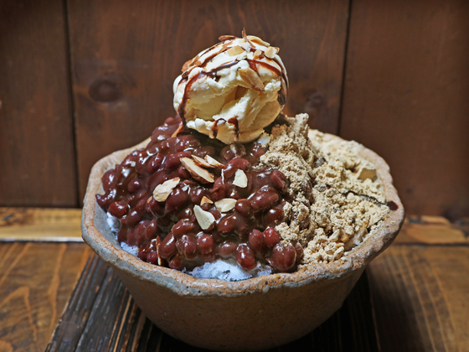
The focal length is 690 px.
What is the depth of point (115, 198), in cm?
38.7
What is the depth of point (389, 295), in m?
0.464
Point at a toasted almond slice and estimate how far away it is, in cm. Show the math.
Location: (197, 171)
Opposite edges: (179, 158), (212, 182)
Apparent span = √((212 − 179)² + (182 − 158)²) = 41 px
Real span ≈ 2.1 cm
Distance = focal length × real span / apparent span = 690 × 2.1 / 41 = 35.3 cm
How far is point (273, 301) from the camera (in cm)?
34.1
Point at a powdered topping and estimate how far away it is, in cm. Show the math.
Location: (324, 191)
Opposite edges: (292, 119), (349, 250)
Apparent span = √((349 − 292)² + (250 − 119)²) = 143 px
Real span ≈ 7.7 cm
Distance = focal length × real span / apparent span = 690 × 7.7 / 143 = 37.2 cm
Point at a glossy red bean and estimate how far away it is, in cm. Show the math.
Location: (264, 199)
Opposite edges: (250, 204), (278, 194)
Apparent span = √((278 − 250)² + (204 − 194)²) = 30 px
Real span ≈ 1.5 cm
Distance = focal length × real span / apparent span = 690 × 1.5 / 30 = 34.5 cm
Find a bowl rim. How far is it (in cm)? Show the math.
Location: (252, 283)
Opposite edges: (89, 243), (393, 240)
Apparent span = √((393 − 89)² + (243 − 240)²) = 304 px
Real span ≈ 15.2 cm
Distance = focal length × real span / apparent span = 690 × 15.2 / 304 = 34.5 cm
